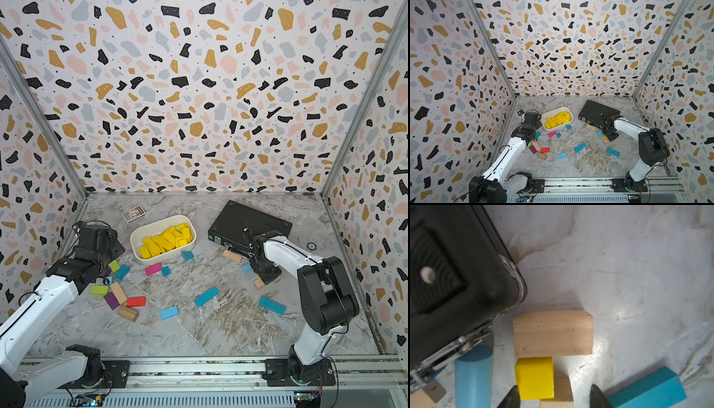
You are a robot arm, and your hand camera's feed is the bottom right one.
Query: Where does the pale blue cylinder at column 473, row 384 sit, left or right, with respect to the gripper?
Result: left
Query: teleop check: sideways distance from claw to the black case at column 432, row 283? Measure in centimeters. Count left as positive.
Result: +5.4
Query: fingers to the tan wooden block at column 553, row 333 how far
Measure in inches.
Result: 1.6
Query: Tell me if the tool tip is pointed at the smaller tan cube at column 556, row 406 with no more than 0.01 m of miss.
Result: no
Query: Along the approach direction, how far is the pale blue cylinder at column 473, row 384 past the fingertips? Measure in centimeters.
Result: 1.1
